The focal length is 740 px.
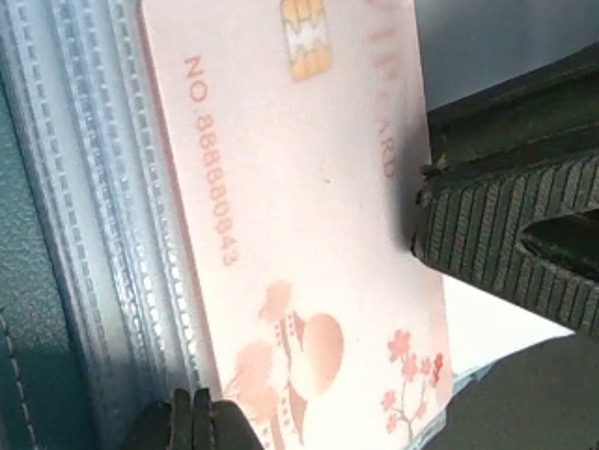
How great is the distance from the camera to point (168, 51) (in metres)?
0.08

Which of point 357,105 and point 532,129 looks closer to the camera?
point 357,105

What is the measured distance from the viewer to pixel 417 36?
0.12 m

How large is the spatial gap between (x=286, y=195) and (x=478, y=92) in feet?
0.17

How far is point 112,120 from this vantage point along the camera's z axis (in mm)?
80

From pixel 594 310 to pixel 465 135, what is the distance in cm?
3.6

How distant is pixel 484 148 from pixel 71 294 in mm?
82

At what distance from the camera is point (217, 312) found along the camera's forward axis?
0.09 m

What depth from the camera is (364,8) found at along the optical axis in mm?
109

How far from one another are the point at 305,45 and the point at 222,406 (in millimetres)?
48

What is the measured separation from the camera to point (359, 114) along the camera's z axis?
111 millimetres

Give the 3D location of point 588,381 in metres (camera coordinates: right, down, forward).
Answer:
(0.087, 0.047, 0.241)

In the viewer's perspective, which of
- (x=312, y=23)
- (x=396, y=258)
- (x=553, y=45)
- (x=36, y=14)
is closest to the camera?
(x=36, y=14)

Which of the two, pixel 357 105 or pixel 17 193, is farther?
pixel 357 105

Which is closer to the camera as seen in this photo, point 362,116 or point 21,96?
point 21,96

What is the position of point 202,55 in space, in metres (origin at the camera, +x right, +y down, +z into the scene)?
(-0.012, -0.020, 0.086)

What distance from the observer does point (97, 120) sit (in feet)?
0.26

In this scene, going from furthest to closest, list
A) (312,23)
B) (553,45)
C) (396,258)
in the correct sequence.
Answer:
1. (553,45)
2. (396,258)
3. (312,23)

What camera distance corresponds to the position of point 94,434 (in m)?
0.09

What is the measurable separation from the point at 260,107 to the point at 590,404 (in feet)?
0.62

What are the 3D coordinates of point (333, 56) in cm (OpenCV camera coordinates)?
(0.5, -2.4, 10.5)

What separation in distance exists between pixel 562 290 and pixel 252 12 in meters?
0.07

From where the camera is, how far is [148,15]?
79 mm
